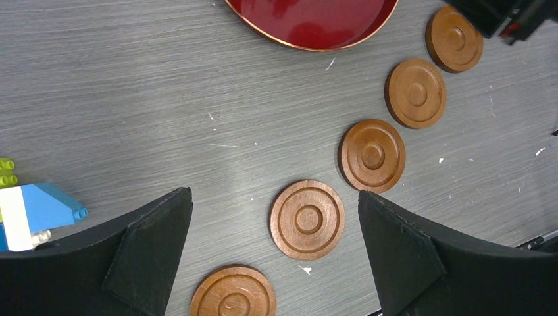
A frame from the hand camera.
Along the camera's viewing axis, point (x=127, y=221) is 96 mm out.
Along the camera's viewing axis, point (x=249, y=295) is 364 mm out.
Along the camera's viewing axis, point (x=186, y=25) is 354 mm out.
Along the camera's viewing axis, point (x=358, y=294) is 418 mm out.
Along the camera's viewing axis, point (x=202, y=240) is 357 mm out.
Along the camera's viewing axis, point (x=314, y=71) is 403 mm out.
